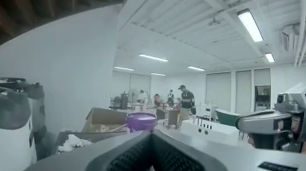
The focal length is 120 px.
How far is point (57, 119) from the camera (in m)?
1.162
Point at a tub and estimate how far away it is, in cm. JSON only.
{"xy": [141, 121], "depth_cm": 56.0}
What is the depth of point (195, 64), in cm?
513.8
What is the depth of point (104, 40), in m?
1.634
